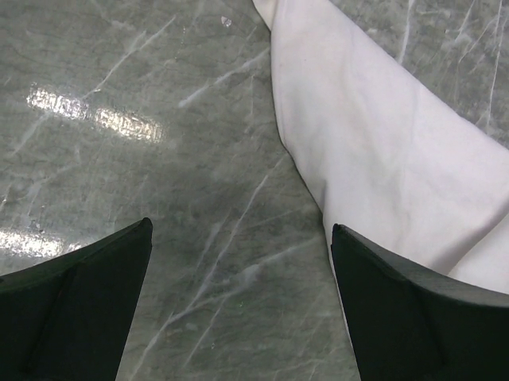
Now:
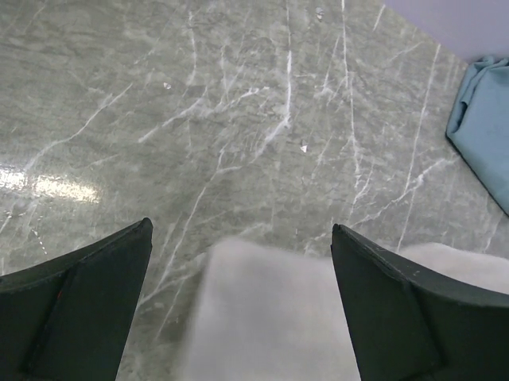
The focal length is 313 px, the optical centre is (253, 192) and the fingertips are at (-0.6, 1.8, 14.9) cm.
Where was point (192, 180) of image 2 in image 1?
[249, 165]
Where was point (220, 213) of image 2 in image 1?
[284, 212]
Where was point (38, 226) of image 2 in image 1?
[41, 217]
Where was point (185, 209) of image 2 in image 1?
[236, 206]
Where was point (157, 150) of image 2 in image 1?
[205, 119]
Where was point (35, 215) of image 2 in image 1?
[37, 202]
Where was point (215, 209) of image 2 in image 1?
[278, 207]
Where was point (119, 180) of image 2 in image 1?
[149, 160]
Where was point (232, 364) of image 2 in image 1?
out of view
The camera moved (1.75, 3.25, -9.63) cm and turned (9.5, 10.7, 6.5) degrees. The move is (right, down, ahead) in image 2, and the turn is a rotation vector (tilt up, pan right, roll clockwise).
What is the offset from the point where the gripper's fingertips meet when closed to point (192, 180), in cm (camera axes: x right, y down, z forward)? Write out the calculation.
In image 1: (249, 165)
Lens distortion: small
With the camera's turn undone = (249, 165) rotated by (-9.5, -10.7, -6.5) degrees = (190, 221)
Disparity in y = 221 - 180 = 41 px
Pixels from centre = 221 - 192 = 29 px
Depth = (focal length * move down - pixels from centre * move ahead) / disparity = (313 * 3.25 - 29 * (-9.63)) / 41 = (1017.25 - (-279.27)) / 41 = 1296.52 / 41 = 31.6 cm
Right of the camera = (x - centre x) * depth / focal length = (192 - 253) * 31.6 / 313 = -6.2 cm
Down from the camera = (y - centre y) * depth / focal length = (180 - 192) * 31.6 / 313 = -1.2 cm
From the fingertips = (right, down, depth) - fingertips = (-6.2, -1.2, 31.6) - (-0.6, 1.8, 14.9) = (-5.6, -3.0, 16.7) cm
Between the fingers? no
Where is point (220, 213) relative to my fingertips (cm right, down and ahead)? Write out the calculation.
In image 1: (284, 212)
Lens distortion: small
With the camera's turn undone = (284, 212) rotated by (-9.5, -10.7, -6.5) degrees = (231, 265)
Disparity in y = 265 - 213 = 52 px
Pixels from centre = 265 - 192 = 73 px
Depth = (focal length * move down - pixels from centre * move ahead) / disparity = (313 * 3.25 - 73 * (-9.63)) / 52 = (1017.25 - (-702.99)) / 52 = 1720.24 / 52 = 33.1 cm
Right of the camera = (x - centre x) * depth / focal length = (220 - 253) * 33.1 / 313 = -3.5 cm
Down from the camera = (y - centre y) * depth / focal length = (213 - 192) * 33.1 / 313 = 2.2 cm
From the fingertips = (right, down, depth) - fingertips = (-3.5, 2.2, 33.1) - (-0.6, 1.8, 14.9) = (-2.9, 0.4, 18.2) cm
Between the fingers? no
